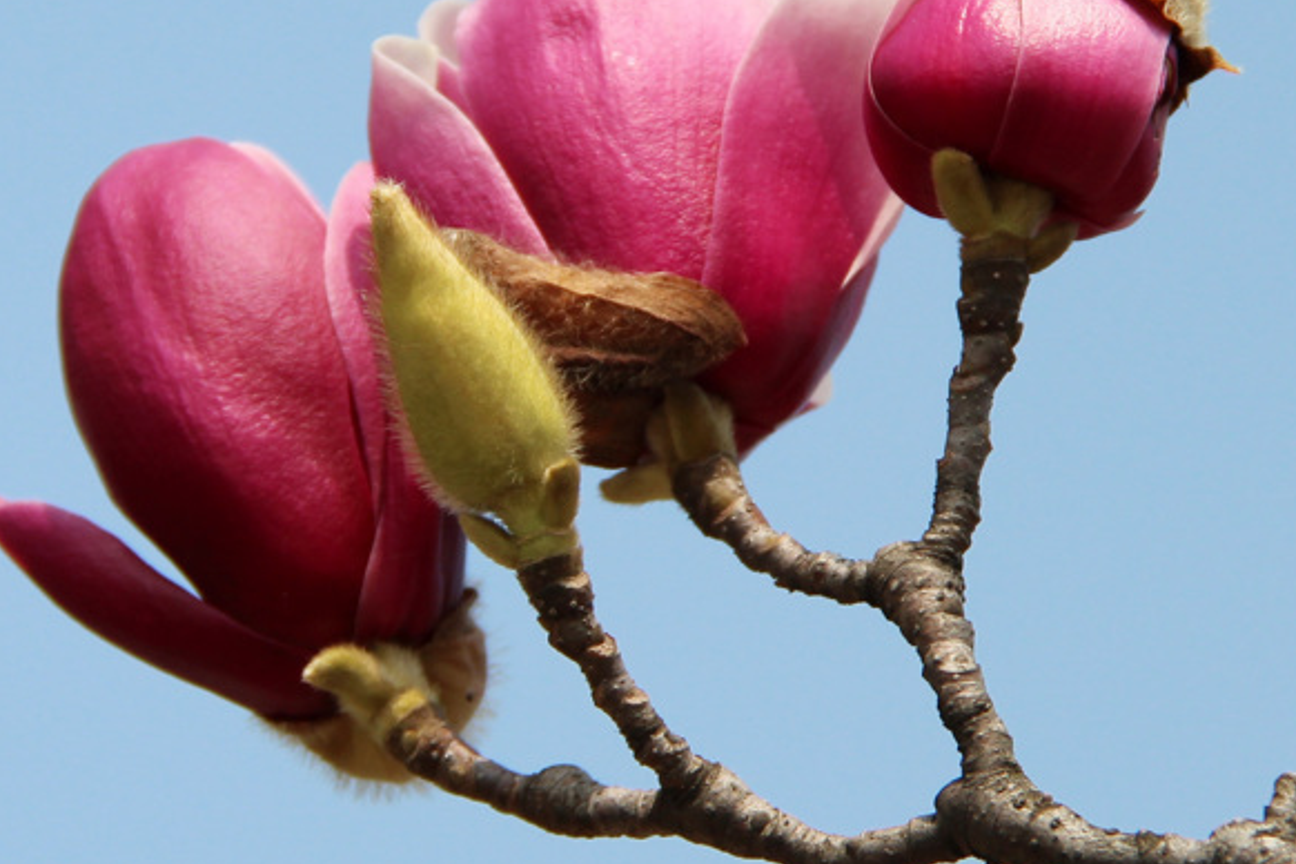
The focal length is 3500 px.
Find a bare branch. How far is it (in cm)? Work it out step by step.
Position in the image: (671, 811)
Endpoints: (386, 747), (954, 858)
Size in pixels = √((954 − 386)² + (858 − 747)²) = 579 px
Actual size ≈ 5.6 cm
Distance from the camera = focal length × actual size / size in pixels = 3500 × 5.6 / 579 = 33.9 cm
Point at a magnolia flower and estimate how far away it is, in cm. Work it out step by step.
Position in the image: (239, 439)
Endpoints: (165, 145), (326, 756)
Size in pixels = √((326 − 165)² + (756 − 145)²) = 632 px
Actual size ≈ 6.6 cm
Distance from the camera = focal length × actual size / size in pixels = 3500 × 6.6 / 632 = 36.6 cm
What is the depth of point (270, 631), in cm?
37.5
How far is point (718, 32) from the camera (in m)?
0.375
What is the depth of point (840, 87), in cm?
36.6
